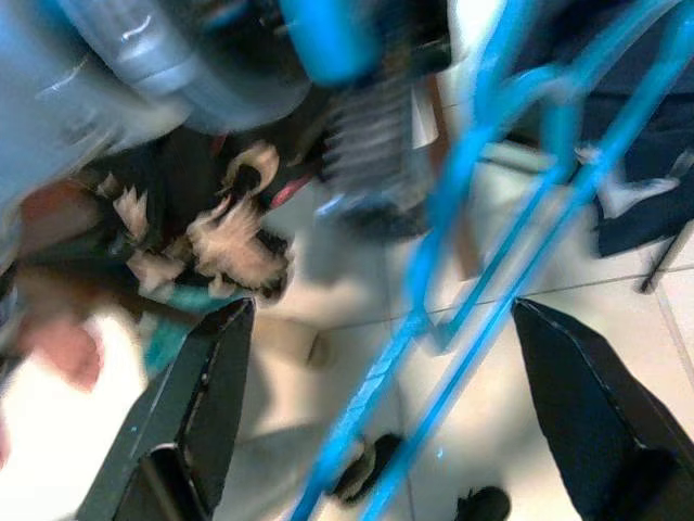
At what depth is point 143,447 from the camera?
67 millimetres

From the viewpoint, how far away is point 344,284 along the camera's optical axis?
0.837m

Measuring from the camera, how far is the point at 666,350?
62.7 cm

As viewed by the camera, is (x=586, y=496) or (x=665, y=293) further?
(x=665, y=293)

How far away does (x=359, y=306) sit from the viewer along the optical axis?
2.682 ft

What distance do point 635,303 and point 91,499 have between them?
76.0cm

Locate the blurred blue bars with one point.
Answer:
(476, 344)

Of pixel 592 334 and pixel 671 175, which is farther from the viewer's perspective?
pixel 671 175

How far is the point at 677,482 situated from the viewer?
0.067 meters

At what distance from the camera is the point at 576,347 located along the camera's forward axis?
0.085 metres

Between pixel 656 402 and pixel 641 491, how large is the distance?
15 millimetres

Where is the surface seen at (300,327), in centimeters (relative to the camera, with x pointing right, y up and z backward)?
(-8.9, -14.1, -83.9)

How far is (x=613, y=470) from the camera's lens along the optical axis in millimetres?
72

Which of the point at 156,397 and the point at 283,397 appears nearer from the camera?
the point at 156,397

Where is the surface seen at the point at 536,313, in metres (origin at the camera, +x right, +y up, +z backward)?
(0.044, -0.014, -0.103)

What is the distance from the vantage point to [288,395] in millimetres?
809

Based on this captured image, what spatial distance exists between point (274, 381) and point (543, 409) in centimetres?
78.0
